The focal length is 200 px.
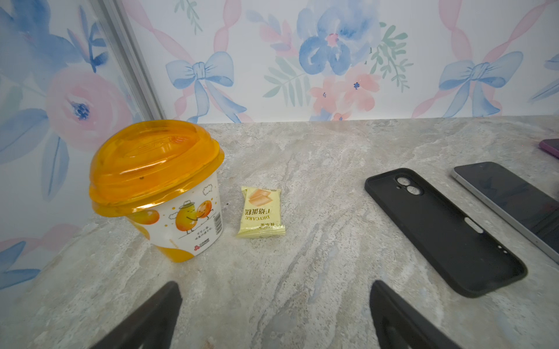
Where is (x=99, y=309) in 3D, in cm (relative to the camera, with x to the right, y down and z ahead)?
(-16.2, 11.3, 18.0)

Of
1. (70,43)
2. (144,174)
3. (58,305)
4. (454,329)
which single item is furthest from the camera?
(70,43)

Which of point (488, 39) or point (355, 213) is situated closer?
point (355, 213)

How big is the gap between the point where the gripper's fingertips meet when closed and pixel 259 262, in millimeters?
115

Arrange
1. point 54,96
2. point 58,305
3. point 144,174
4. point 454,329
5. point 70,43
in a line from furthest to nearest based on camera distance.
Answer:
1. point 70,43
2. point 54,96
3. point 58,305
4. point 454,329
5. point 144,174

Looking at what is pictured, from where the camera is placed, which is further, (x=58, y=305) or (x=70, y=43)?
(x=70, y=43)

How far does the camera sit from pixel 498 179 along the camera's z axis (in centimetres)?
26.2

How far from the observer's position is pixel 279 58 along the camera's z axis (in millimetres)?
393

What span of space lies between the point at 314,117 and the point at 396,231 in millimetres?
310

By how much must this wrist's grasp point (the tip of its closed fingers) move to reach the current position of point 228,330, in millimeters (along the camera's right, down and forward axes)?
(-38, 67, 68)

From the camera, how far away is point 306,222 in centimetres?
23.8

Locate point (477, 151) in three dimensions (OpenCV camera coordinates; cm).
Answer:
(33.6, -4.3, 32.2)

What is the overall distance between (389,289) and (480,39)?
53.3 cm

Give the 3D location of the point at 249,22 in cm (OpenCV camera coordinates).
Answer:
(-4.6, -26.9, 35.9)

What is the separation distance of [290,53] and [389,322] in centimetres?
42.1

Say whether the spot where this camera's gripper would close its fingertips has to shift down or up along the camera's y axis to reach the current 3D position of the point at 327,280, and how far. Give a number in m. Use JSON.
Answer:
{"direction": "down", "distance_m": 0.040}

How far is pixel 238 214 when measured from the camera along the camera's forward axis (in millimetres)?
252

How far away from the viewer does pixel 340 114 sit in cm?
45.6

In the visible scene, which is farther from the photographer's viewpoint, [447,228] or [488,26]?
[488,26]

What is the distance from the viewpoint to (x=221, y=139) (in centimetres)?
40.1

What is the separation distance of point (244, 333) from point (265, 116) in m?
0.394

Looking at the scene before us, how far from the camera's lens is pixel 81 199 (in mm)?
301

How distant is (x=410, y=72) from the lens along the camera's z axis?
1.327ft

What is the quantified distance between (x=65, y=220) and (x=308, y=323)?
0.353 metres

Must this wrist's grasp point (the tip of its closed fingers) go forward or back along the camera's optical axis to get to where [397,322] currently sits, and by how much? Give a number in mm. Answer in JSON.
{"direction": "back", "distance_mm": 22}

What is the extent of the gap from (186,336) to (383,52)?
0.510m

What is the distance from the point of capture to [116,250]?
225 mm
